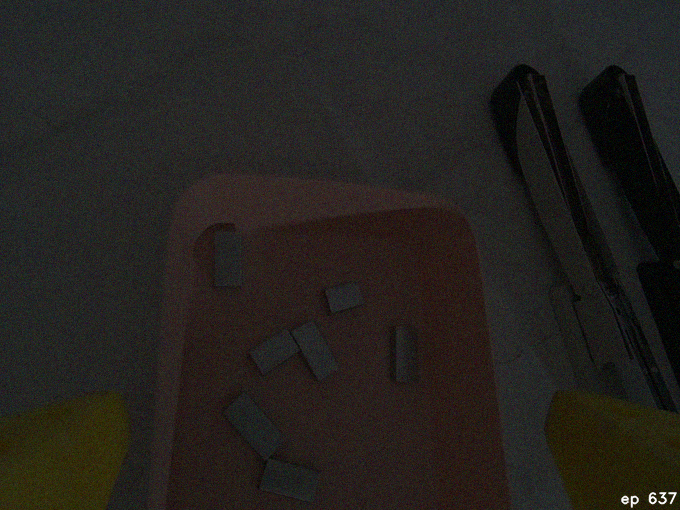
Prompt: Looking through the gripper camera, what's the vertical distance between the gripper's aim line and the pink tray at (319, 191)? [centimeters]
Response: Up 2.0cm

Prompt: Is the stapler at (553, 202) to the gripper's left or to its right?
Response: Right

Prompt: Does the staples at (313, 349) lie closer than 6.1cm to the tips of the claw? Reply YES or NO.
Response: NO

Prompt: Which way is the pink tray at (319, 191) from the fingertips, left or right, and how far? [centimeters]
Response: Left 0.7cm

